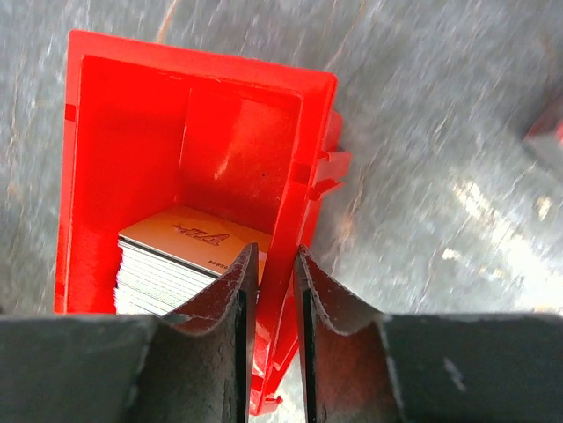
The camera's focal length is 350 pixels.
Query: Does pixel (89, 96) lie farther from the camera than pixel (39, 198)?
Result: nope
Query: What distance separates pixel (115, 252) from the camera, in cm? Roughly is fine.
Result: ~19 centimetres
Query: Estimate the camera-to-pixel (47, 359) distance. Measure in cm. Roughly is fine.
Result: ~3 centimetres
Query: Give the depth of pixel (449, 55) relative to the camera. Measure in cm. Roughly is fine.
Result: ~17 centimetres
